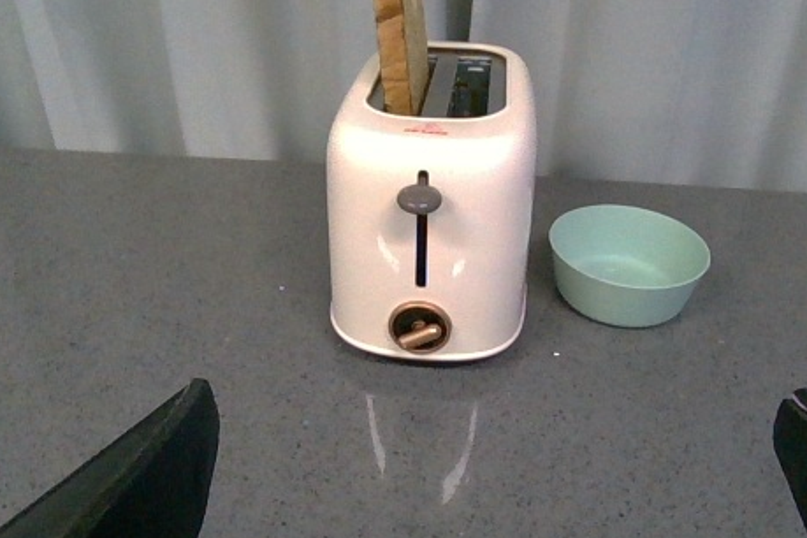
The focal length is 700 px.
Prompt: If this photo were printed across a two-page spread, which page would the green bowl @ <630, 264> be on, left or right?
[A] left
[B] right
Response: [B] right

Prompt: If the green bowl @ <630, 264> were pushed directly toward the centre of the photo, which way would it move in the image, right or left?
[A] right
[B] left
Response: [B] left

